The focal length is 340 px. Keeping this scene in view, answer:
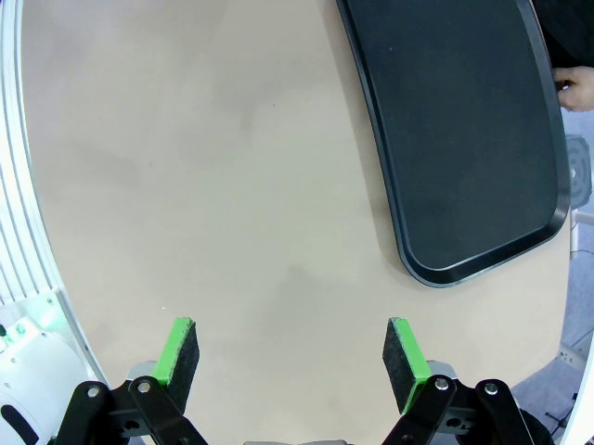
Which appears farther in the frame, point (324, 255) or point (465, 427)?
point (324, 255)

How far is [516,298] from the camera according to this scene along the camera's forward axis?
351 millimetres

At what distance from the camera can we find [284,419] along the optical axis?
1.072 ft

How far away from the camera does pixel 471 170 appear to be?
0.995ft

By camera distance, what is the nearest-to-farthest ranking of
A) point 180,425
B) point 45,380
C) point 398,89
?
1. point 180,425
2. point 398,89
3. point 45,380

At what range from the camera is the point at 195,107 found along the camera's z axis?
10.18 inches

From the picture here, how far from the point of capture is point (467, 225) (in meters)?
0.313

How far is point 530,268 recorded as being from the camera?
1.140ft

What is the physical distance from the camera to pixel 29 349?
333 millimetres

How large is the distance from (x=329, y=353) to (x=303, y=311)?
0.056 m

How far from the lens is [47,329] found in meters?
0.385

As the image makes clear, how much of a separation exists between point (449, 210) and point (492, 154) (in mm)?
82

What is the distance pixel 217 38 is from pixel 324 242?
0.204 m

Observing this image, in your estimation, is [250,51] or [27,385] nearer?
[250,51]

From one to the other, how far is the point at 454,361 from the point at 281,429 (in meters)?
0.217

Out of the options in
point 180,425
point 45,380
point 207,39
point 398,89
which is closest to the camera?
point 180,425

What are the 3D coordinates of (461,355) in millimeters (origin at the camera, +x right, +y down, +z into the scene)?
(197, 151, 350)

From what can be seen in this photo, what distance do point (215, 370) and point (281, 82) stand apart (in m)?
0.275

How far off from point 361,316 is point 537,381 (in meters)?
2.118

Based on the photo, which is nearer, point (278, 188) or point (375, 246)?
point (278, 188)

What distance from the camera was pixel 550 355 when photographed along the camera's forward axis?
39.3 cm

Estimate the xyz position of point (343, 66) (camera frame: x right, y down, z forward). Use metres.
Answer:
(0.041, -0.145, 0.271)

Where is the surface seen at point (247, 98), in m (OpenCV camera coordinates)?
(-0.043, -0.110, 0.264)
